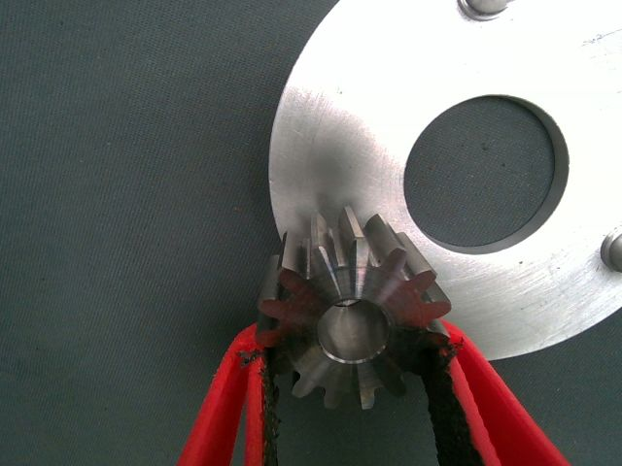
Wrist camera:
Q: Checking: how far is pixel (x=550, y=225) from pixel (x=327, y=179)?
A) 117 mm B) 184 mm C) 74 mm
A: C
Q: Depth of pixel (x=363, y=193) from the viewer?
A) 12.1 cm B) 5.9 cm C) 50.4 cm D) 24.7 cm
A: A
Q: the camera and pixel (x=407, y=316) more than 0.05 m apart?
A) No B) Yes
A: B
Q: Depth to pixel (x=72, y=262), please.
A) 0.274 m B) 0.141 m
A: B
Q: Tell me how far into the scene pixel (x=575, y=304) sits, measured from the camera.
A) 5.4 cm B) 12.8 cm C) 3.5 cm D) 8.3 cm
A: B
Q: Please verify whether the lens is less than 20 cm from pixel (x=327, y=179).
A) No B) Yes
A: B
